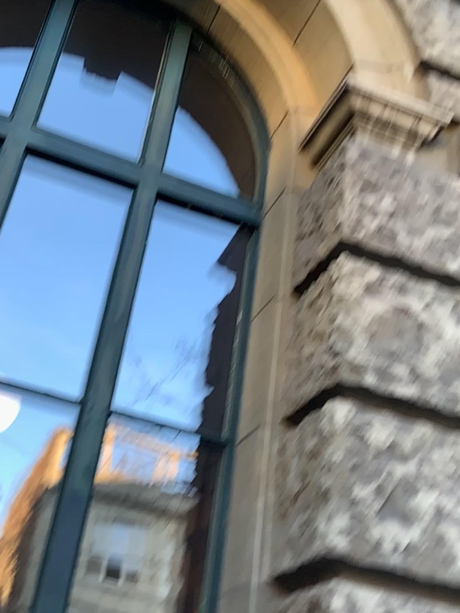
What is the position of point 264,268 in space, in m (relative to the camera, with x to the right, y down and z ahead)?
(0.13, -0.15, 3.12)

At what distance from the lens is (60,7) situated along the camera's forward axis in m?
3.46

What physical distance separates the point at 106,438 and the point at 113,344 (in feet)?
1.11

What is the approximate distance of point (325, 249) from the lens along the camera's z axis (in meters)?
2.75

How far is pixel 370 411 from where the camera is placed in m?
2.38

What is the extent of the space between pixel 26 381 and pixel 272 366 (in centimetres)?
83

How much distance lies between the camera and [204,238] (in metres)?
3.36

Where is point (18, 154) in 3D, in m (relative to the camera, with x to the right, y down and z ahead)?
(-0.81, -0.58, 3.04)

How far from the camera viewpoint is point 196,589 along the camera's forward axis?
8.61 feet

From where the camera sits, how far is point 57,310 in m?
2.87

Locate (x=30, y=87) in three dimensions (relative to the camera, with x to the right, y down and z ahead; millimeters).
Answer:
(-819, -901, 3256)

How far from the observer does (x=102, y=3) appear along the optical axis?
3.72m

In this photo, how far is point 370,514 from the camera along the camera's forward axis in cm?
220

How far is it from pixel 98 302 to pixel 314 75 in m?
1.33

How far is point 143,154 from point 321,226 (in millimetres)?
911

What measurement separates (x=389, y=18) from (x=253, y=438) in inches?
73.3

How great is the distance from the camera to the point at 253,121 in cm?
359
